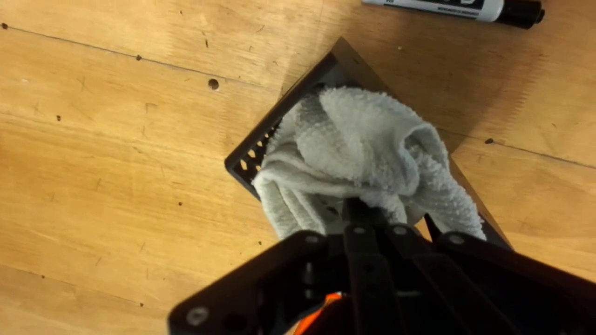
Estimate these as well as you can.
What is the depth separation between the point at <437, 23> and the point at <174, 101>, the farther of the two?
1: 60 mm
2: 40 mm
1
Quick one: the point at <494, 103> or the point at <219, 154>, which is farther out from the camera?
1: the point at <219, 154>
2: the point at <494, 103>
1
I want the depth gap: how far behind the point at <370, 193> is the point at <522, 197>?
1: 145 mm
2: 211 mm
1
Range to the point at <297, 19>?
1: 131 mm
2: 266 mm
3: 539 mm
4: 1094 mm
2
